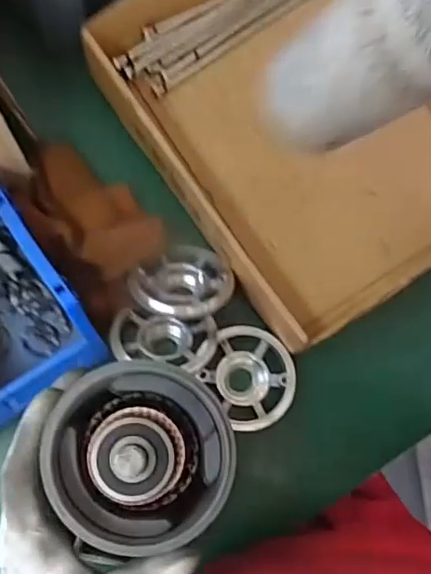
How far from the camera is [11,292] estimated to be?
0.441 m

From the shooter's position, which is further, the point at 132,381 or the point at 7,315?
the point at 7,315

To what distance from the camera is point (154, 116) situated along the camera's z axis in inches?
19.23

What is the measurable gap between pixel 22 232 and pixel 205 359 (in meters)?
0.158

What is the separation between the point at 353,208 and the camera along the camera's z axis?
18.99 inches

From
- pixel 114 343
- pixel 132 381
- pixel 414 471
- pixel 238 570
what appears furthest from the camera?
pixel 414 471

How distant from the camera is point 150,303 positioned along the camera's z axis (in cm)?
42.4

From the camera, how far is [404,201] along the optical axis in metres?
0.495

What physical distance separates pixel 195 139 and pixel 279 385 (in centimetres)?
21.9

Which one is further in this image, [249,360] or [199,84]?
[199,84]

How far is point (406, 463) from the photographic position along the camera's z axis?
102.7cm

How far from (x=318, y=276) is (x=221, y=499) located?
0.908 feet

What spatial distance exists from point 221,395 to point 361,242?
0.581 ft

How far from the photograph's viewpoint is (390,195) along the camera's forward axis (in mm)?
492

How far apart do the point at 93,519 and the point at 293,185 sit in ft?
1.086

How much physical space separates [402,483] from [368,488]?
0.503 meters

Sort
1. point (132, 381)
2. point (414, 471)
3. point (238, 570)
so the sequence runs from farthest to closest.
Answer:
1. point (414, 471)
2. point (238, 570)
3. point (132, 381)

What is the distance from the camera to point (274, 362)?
0.444 m

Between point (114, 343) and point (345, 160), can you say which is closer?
point (114, 343)

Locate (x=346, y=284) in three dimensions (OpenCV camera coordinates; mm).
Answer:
(109, 1, 470)

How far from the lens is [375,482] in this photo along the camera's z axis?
0.596 m

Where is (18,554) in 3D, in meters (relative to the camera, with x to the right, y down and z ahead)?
(-0.092, 0.125, 0.242)

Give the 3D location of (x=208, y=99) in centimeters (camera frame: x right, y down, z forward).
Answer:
(-0.6, -15.3, 49.4)
